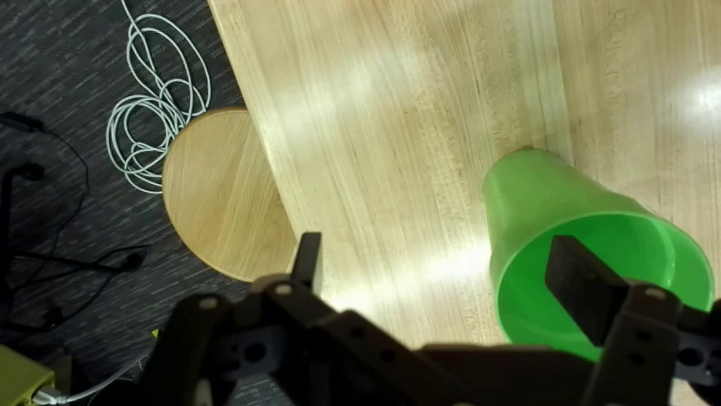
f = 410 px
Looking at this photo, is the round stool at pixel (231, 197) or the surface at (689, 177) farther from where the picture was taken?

round stool at pixel (231, 197)

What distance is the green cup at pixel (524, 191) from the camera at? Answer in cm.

23.3

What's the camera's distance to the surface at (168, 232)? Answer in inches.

62.9

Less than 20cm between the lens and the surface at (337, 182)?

No

